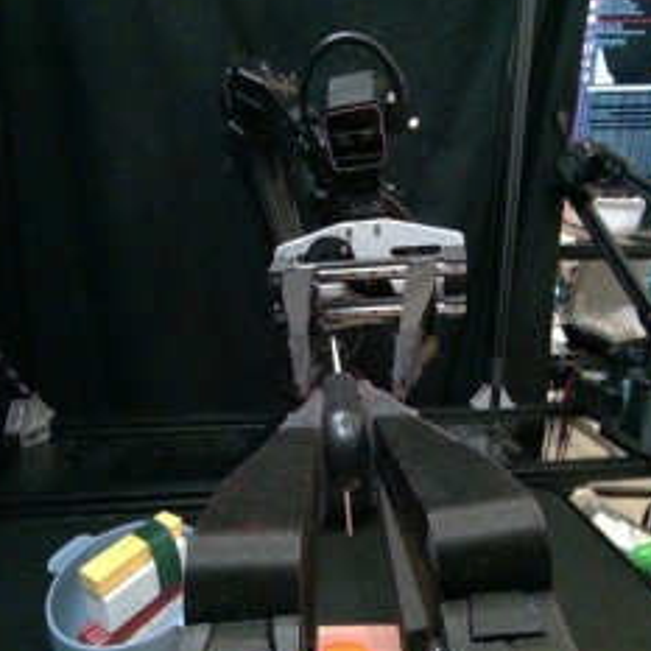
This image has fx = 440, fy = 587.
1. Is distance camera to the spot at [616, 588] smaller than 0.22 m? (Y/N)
N
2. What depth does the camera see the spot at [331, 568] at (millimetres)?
423 mm
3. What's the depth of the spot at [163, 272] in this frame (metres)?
0.65 m
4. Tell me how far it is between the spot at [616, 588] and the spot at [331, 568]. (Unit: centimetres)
28 cm
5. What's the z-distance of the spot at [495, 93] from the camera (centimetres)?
65 cm
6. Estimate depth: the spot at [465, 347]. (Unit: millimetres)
710 mm
